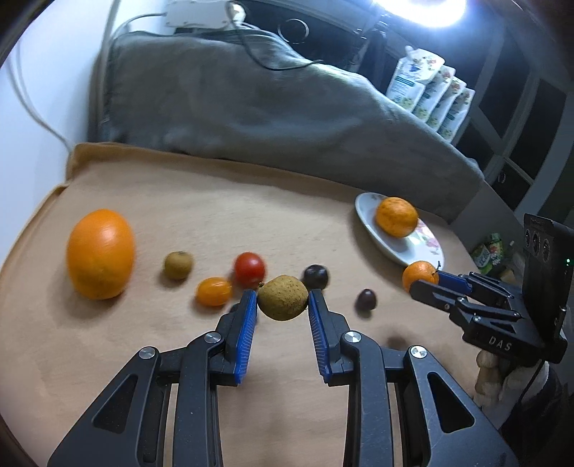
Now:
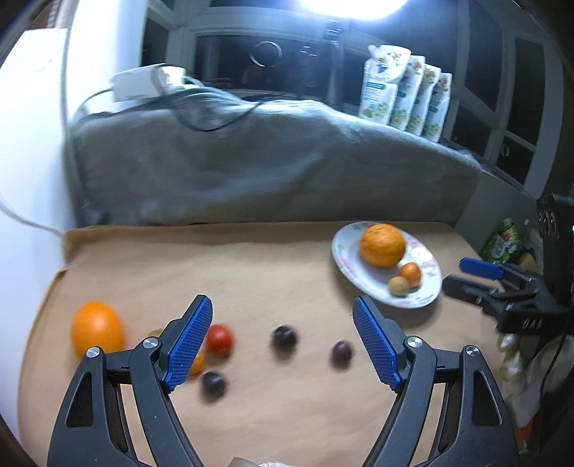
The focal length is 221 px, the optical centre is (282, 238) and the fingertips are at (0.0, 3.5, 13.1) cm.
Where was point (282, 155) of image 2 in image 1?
[326, 112]
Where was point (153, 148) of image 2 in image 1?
[201, 74]
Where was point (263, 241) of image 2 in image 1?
[289, 189]
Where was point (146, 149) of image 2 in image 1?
[192, 74]
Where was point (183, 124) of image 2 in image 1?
[242, 57]
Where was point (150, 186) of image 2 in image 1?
[185, 111]
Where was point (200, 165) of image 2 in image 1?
[247, 100]
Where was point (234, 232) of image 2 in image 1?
[261, 175]
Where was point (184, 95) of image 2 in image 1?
[248, 33]
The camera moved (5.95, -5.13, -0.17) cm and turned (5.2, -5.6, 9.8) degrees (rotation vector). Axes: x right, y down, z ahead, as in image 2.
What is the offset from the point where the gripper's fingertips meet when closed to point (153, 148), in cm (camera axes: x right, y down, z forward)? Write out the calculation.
Match in image 1: (201, 74)
Lens distortion: large, but it mostly cancels out here
Without the rotation = (201, 74) rotated by (-5.2, 5.6, -9.8) degrees = (206, 121)
Parallax in x = 206 − 153 = 53 px
Pixels from centre = 206 − 282 = -76 px
Depth = (focal length × move right − pixels from centre × move ahead) / parallax = (221 × 5.95 − (-76) × (-0.17)) / 53 = (1314.95 − 12.92) / 53 = 1302.03 / 53 = 24.6 cm
Right of the camera ≈ -17.7 cm
Down from the camera ≈ -12.2 cm
From the fingertips = (right, down, depth) − fingertips = (-17.7, -12.2, 24.6) − (0.0, 3.5, 13.1) = (-17.7, -15.7, 11.5) cm
If I closed now, would that point be between the fingertips? no
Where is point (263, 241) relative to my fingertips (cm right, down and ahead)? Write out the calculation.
Match in image 1: (289, 189)
Lens distortion: small
Without the rotation = (289, 189) rotated by (-5.2, 5.6, -9.8) degrees = (304, 207)
Parallax in x = 304 − 263 = 41 px
Pixels from centre = 304 − 282 = 22 px
Depth = (focal length × move right − pixels from centre × move ahead) / parallax = (221 × 5.95 − 22 × (-0.17)) / 41 = (1314.95 − (-3.74)) / 41 = 1318.69 / 41 = 32.2 cm
Right of the camera = (x − centre x) × depth / focal length = (263 − 282) × 32.2 / 221 = -2.8 cm
Down from the camera = (y − centre y) × depth / focal length = (241 − 238) × 32.2 / 221 = 0.4 cm
From the fingertips = (right, down, depth) − fingertips = (-2.8, 0.4, 32.2) − (0.0, 3.5, 13.1) = (-2.8, -3.1, 19.1) cm
If I closed now, would that point be between the fingertips? no
